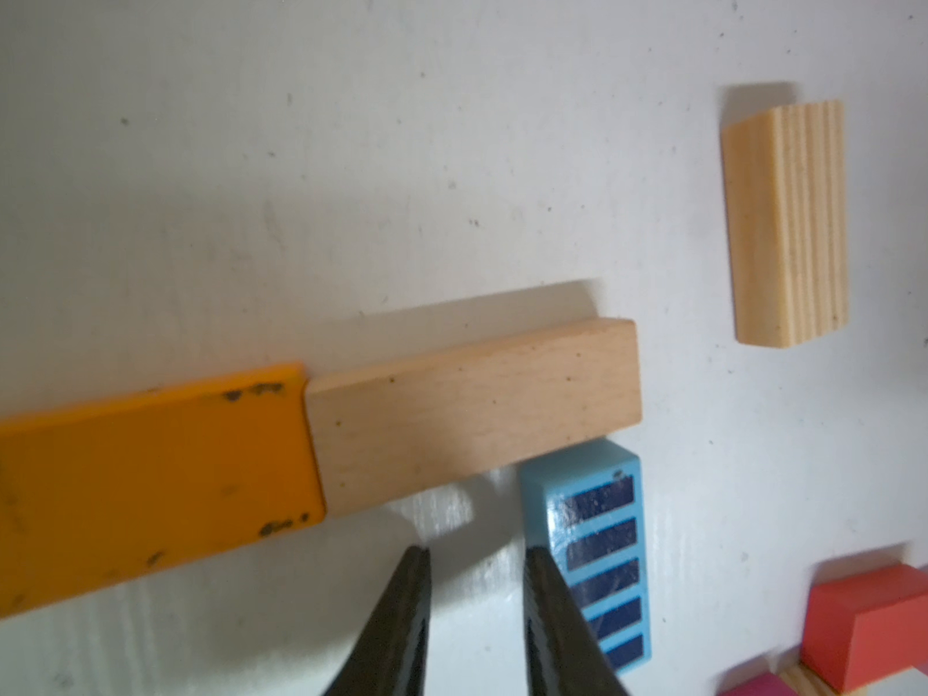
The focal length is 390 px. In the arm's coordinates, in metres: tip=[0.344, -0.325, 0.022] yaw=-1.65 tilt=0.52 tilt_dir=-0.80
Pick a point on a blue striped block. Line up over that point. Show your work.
Blue striped block: at (593, 554)
Spot straight below the gripper: (473, 555)
Gap right in the image ≈ 0.026 m
Gap up in the image ≈ 0.003 m
Image right, in the arm's axes = (cos(yaw), sin(yaw)) = (cos(-1.65), sin(-1.65)) = (-0.079, -0.997)
Image up, in the arm's axes = (-sin(yaw), cos(yaw)) = (0.997, -0.079)
Move = gap right * image right + gap up * image up = 0.026 * (-0.079, -0.997) + 0.003 * (0.997, -0.079) = (0.001, -0.026) m
New position = tip + move = (0.344, -0.325) + (0.001, -0.026) = (0.345, -0.351) m
Length of the move = sqrt(0.001^2 + (-0.026)^2) = 0.026 m
Lined up before moving (within 0.02 m)? 0.026 >= 0.02, so no
